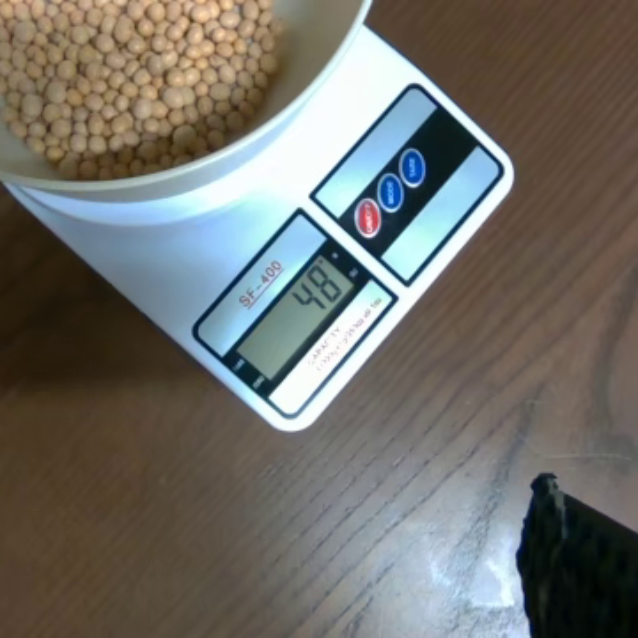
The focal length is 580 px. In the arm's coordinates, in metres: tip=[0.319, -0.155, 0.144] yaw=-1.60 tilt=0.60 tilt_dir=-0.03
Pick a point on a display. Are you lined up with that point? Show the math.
Display: at (311, 305)
Where the gripper would land, going straight down: (256, 448)
Error right in the picture ≈ 0.021 m
Error up in the picture ≈ 0.060 m
Picture right, in the arm's axes = (cos(yaw), sin(yaw)) = (cos(-1.60), sin(-1.60)) = (-0.029, -1.000)
Picture up, in the arm's axes = (-sin(yaw), cos(yaw)) = (1.000, -0.029)
Move = error right × picture right + error up × picture up = 0.021 × (-0.029, -1.000) + 0.060 × (1.000, -0.029) = (0.059, -0.023) m
Target = tip + move = (0.319, -0.155) + (0.059, -0.023) = (0.378, -0.178) m
Distance to move = √(0.059² + (-0.023)²) = 0.063 m
Lined up (within 0.02 m)? 0.063 ≥ 0.02, so no
